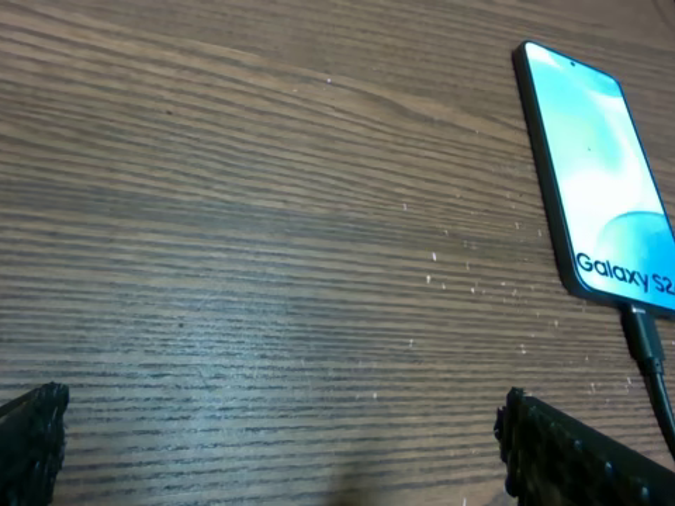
Need the left-right offset of the phone at (619, 260) wrt the fingertips.
Options: 149 mm right | 149 mm left
Answer: 149 mm right
How much more must the gripper move forward for its fingers to be level with the phone at (619, 260)?
Options: 242 mm | 112 mm | 52 mm
Answer: 112 mm
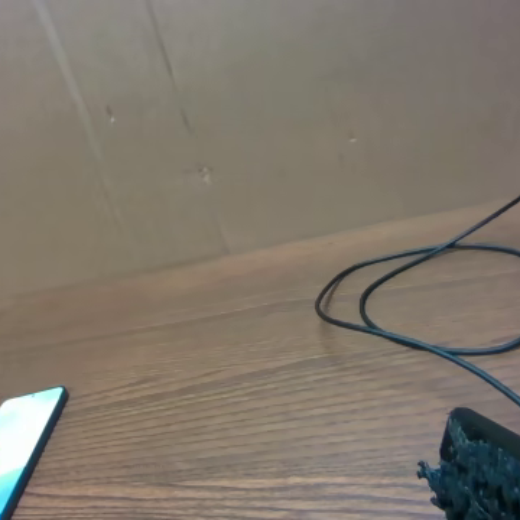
Need the left-right offset of the phone at (26, 416) wrt the fingertips.
Options: 184 mm left | 184 mm right
Answer: 184 mm left
How much more must the gripper move forward for its fingers to be level with the phone at (26, 416)?
Options: 126 mm | 269 mm
Answer: 269 mm
